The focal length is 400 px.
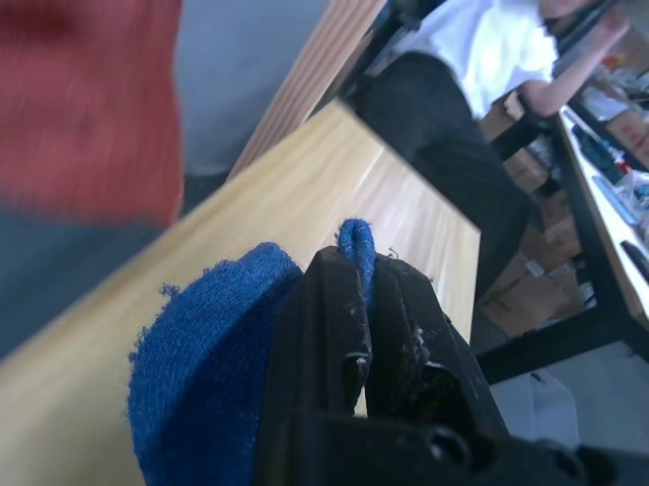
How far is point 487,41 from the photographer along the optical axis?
3.198 feet

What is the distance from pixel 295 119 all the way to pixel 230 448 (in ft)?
1.80

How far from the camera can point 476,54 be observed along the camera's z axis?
0.97 meters

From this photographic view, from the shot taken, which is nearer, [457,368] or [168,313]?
[457,368]

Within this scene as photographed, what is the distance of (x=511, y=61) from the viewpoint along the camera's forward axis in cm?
100.2

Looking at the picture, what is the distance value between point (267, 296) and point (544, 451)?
2.52 inches

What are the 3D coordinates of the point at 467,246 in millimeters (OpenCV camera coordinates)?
(146, 5, 397)

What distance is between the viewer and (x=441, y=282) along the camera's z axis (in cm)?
33.3

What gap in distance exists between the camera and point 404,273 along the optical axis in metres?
0.09

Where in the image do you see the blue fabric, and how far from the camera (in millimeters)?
[203, 375], 83 millimeters

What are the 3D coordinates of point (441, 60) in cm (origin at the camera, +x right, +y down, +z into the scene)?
(28.7, -43.3, 94.4)

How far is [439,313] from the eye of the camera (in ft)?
0.24

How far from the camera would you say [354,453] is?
4.9 centimetres

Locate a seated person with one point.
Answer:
(488,51)

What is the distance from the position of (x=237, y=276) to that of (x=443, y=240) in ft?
1.01

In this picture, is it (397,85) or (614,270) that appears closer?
(614,270)

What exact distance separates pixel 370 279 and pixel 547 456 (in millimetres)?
44

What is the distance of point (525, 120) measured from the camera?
3.497 ft

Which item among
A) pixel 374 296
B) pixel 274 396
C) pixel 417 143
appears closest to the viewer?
pixel 274 396
